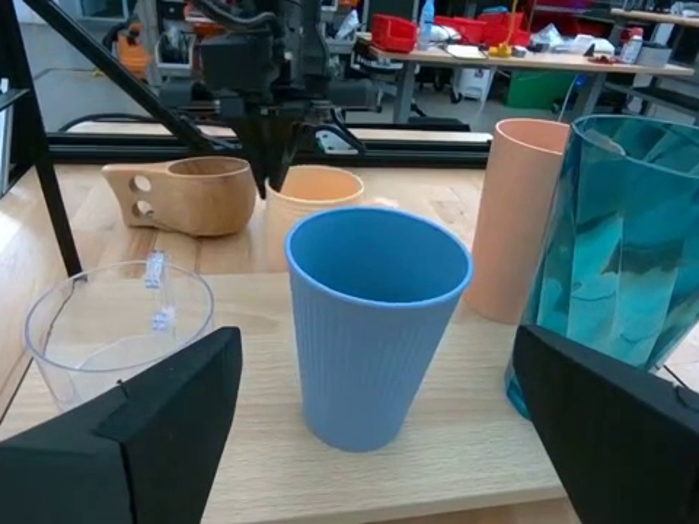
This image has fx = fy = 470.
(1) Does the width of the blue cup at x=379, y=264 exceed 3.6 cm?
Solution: Yes.
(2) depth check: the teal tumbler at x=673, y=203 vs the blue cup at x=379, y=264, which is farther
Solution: The blue cup.
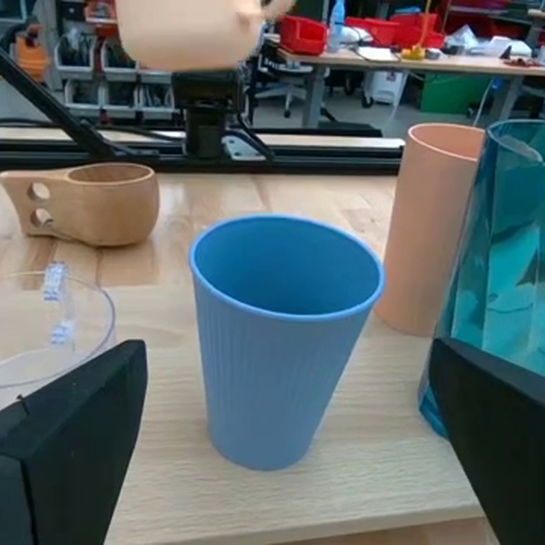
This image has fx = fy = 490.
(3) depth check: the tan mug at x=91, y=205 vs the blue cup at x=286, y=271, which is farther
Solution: The tan mug.
